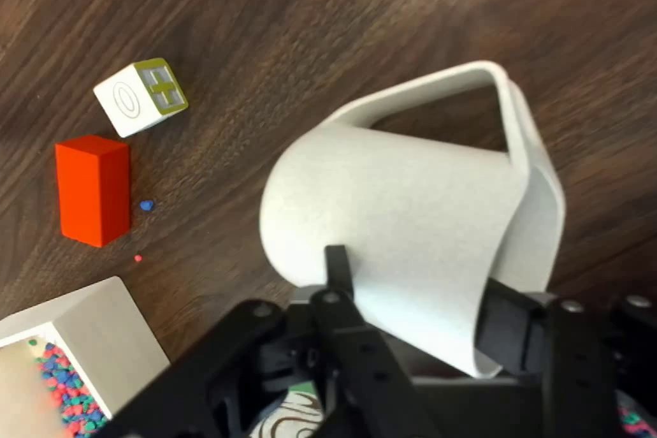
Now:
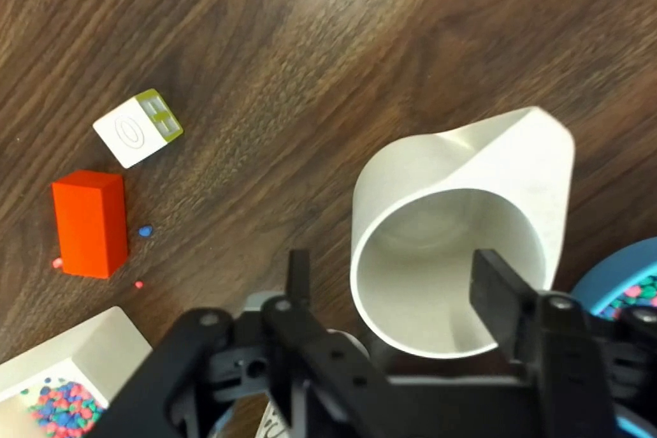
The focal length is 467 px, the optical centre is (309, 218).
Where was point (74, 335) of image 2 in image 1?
[71, 298]
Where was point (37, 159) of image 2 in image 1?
[54, 118]
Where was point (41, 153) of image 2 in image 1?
[58, 114]
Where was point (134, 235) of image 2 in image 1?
[137, 208]
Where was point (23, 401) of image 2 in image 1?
[32, 352]
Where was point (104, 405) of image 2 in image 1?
[80, 372]
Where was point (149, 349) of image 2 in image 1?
[145, 323]
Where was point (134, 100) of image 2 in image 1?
[132, 67]
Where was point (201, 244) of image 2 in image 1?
[199, 227]
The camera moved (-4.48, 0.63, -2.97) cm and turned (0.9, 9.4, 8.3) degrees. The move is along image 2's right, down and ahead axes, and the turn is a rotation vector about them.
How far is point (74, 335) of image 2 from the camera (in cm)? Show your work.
In image 1: (71, 298)
Lens distortion: small
Without the rotation = (71, 298) rotated by (-0.9, -9.4, -8.3) degrees = (-19, 357)
Parallax in x = -19 - 74 = -93 px
Pixels from centre = -19 - 309 = -328 px
Depth = (focal length * move right - pixels from centre * move ahead) / parallax = (467 * (-4.48) - (-328) * (-2.97)) / (-93) = (-2092.16 - 974.16) / (-93) = -3066.32 / (-93) = 33.0 cm
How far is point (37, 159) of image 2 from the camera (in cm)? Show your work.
In image 1: (54, 118)
Lens distortion: small
Without the rotation = (54, 118) rotated by (-0.9, -9.4, -8.3) degrees = (-68, 163)
Parallax in x = -68 - 37 = -105 px
Pixels from centre = -68 - 309 = -377 px
Depth = (focal length * move right - pixels from centre * move ahead) / parallax = (467 * (-4.48) - (-377) * (-2.97)) / (-105) = (-2092.16 - 1119.69) / (-105) = -3211.85 / (-105) = 30.6 cm
